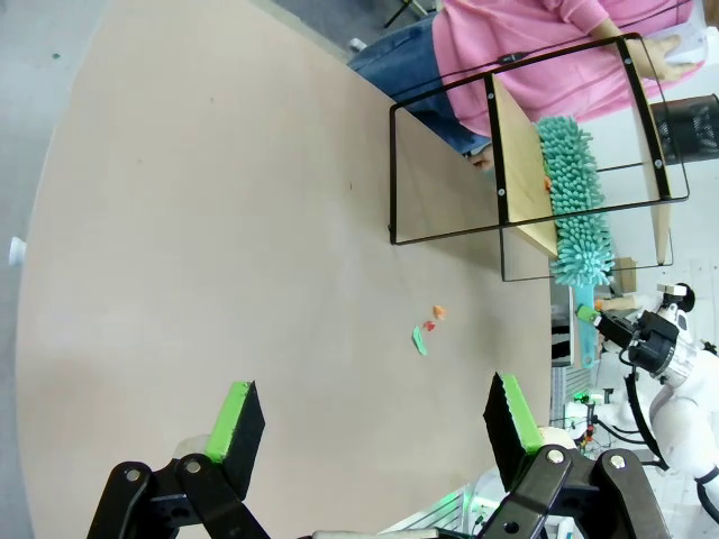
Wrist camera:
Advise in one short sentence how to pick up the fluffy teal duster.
Grip it by its smooth handle rather than by the soft bristles, and ease it clear of the rack.

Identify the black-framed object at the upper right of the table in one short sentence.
It is a rack with a thin black metal frame and light wooden shelves.

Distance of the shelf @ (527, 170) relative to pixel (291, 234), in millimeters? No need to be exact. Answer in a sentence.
I'd say 306 millimeters.

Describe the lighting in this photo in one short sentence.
The scene is brightly and fairly evenly lit, with only soft shadows on the table.

